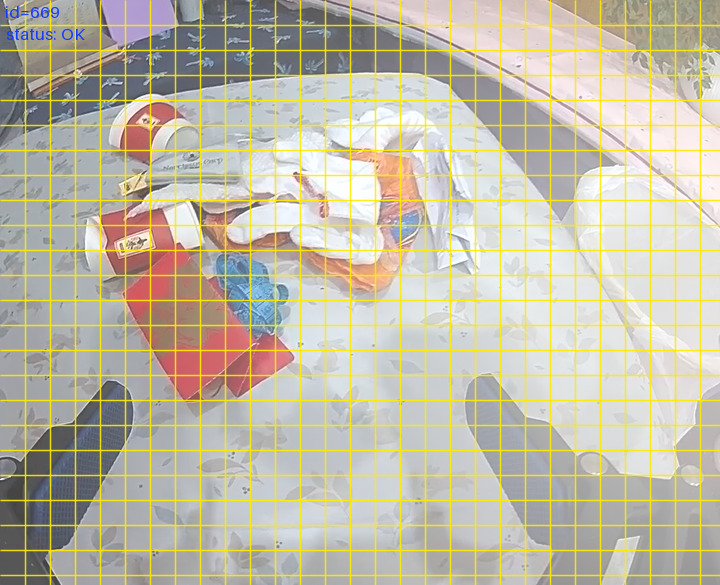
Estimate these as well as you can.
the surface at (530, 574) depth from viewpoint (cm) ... 17.4
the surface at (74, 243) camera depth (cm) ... 29.1
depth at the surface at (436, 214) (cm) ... 30.9
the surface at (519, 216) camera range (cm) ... 33.6
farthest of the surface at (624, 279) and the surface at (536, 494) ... surface at (624, 279)
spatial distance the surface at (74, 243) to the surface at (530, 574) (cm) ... 41.6
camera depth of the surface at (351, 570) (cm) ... 17.6
